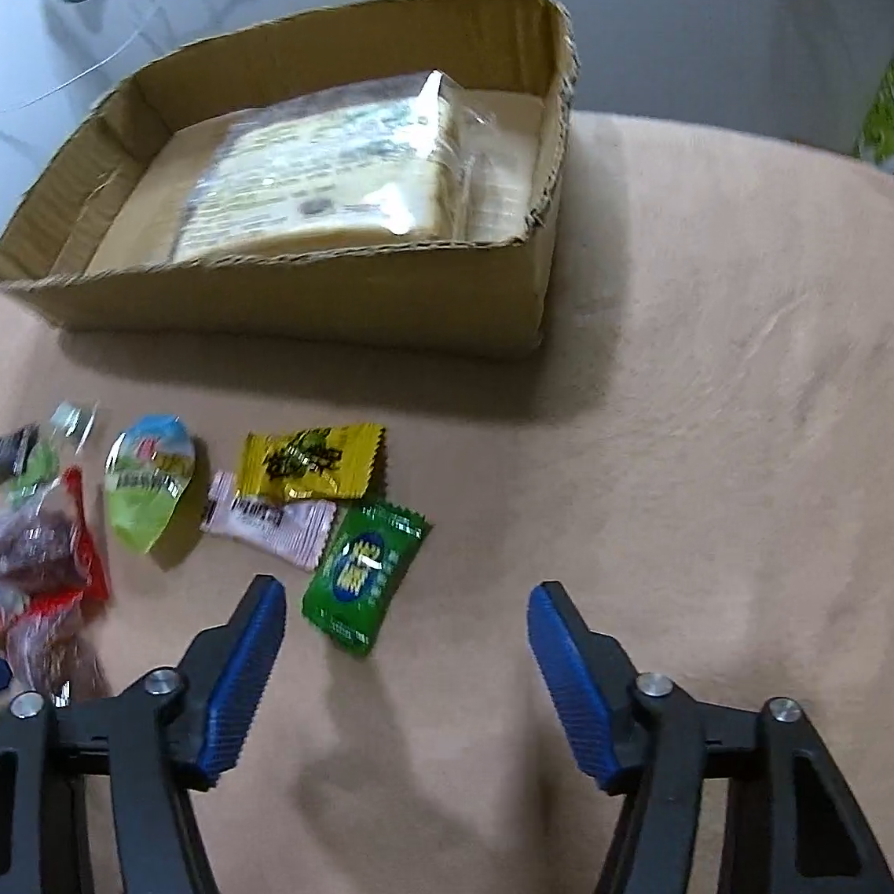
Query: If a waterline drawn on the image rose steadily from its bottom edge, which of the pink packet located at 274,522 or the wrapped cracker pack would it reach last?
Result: The wrapped cracker pack
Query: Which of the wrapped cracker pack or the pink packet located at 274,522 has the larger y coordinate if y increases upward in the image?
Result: The wrapped cracker pack
